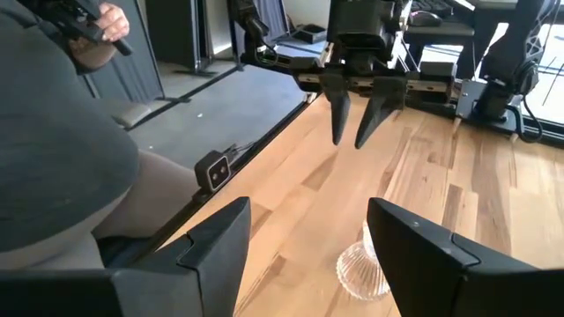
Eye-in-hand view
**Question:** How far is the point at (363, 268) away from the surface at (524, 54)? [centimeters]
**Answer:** About 48.0 centimeters

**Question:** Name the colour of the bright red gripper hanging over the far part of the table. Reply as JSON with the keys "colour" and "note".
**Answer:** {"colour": "black", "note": "The gripper hanging over the far part of the table is black, not bright red."}

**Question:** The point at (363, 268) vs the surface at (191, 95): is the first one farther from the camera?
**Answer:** No

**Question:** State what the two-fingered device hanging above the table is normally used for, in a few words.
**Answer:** Grasping and moving objects

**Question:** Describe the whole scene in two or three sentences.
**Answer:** A wooden tabletop with a striped, butcher-block look fills much of the view, with a clear ribbed object on it, partly hidden by a black gripper finger in the foreground. Another black robotic gripper hangs over the far part of the table. A person in a dark grey top is at the left, holding something black.

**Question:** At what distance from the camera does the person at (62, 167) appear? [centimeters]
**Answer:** About 51.1 centimeters

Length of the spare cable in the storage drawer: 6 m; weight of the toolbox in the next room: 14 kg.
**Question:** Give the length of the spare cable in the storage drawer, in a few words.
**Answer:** 6 m

